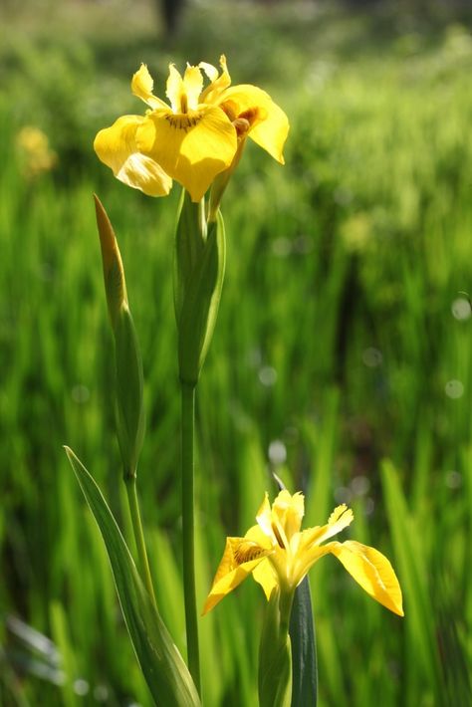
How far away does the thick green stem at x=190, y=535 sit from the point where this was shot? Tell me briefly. Along the camera's viewing axis, the thick green stem at x=190, y=535 is 23.8 in out.
